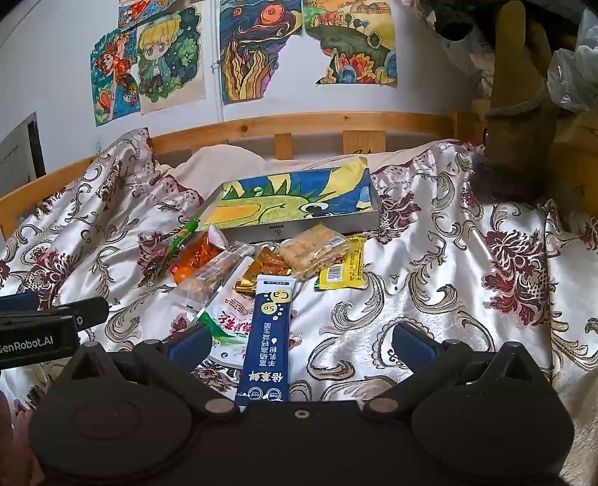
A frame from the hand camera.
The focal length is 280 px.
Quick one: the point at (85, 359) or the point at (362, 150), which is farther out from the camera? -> point at (362, 150)
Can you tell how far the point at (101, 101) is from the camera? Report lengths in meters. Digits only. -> 0.730
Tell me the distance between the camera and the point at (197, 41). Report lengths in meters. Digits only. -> 0.634
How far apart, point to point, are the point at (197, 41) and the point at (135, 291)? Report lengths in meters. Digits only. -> 0.785
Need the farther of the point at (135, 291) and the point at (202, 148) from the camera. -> point at (202, 148)
